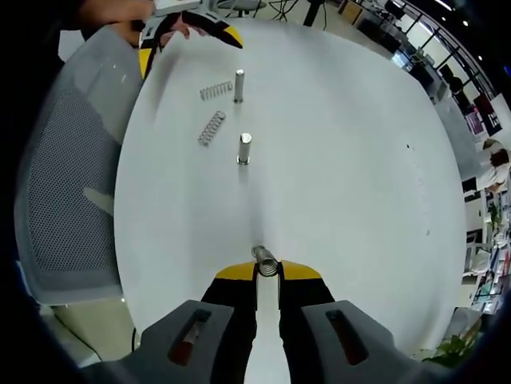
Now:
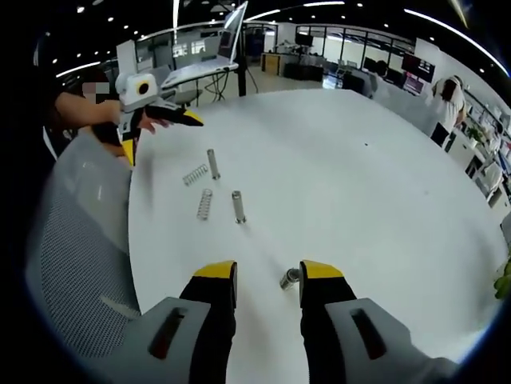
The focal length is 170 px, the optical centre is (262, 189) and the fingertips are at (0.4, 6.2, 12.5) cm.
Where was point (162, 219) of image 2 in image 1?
[161, 131]
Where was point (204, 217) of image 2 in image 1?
[206, 142]
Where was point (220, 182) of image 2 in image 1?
[240, 108]
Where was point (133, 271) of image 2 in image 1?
[119, 174]
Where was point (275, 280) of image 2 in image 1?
[250, 244]
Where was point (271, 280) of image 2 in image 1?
[246, 242]
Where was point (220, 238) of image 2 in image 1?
[213, 173]
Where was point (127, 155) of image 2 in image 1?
[140, 64]
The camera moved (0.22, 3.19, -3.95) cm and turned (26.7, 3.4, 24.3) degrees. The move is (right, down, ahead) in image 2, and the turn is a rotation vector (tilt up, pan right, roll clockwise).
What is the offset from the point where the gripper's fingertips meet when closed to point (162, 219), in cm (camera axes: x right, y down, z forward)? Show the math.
Same point in image 1: (161, 131)
Lens distortion: too large to triangulate
Depth by eye ≈ 24.2 cm
Right of the camera ≈ -16.6 cm
Down from the camera ≈ 5.0 cm
Offset = (right, down, depth) - fingertips = (-16.6, 5.0, 24.2) - (0.4, 6.2, 12.5) = (-17.0, -1.2, 11.7) cm
Between the fingers? no
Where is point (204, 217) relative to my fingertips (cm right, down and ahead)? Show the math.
Same point in image 1: (206, 142)
Lens distortion: too large to triangulate
Depth by eye ≈ 24.9 cm
Right of the camera ≈ -8.9 cm
Down from the camera ≈ 4.3 cm
Offset = (right, down, depth) - fingertips = (-8.9, 4.3, 24.9) - (0.4, 6.2, 12.5) = (-9.3, -1.9, 12.4) cm
Between the fingers? no
